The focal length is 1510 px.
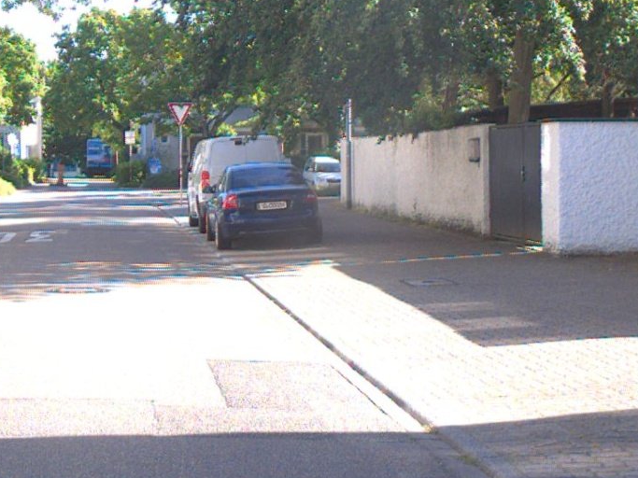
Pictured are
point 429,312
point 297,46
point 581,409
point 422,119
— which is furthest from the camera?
point 422,119

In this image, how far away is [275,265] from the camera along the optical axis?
21985 mm

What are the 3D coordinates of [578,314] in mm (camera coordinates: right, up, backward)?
(2373, -655, -14332)

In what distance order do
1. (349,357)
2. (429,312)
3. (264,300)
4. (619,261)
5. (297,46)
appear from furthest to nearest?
(297,46)
(619,261)
(264,300)
(429,312)
(349,357)

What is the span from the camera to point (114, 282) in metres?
18.9

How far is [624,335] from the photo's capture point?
499 inches

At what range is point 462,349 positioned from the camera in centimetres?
1224

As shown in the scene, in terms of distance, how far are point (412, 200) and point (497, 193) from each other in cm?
660

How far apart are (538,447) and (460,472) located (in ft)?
2.54

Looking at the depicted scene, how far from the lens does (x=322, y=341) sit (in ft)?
44.0

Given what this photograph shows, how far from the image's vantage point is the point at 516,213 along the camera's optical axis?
2427 cm

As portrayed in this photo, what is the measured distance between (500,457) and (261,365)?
3.83 meters

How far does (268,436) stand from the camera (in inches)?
341

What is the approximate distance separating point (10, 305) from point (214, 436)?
25.3 ft

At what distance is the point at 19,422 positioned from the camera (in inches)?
347

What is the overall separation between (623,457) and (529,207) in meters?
15.5

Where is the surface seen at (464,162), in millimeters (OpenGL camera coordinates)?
(2549, 1290, -27009)

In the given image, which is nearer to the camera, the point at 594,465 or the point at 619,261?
the point at 594,465

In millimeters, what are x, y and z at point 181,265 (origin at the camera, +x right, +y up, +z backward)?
(-2015, -379, -22070)

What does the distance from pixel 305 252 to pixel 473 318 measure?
34.0ft

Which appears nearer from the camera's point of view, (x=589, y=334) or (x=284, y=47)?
(x=589, y=334)

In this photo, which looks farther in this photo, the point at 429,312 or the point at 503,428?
the point at 429,312

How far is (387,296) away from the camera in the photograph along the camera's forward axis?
16.7 meters
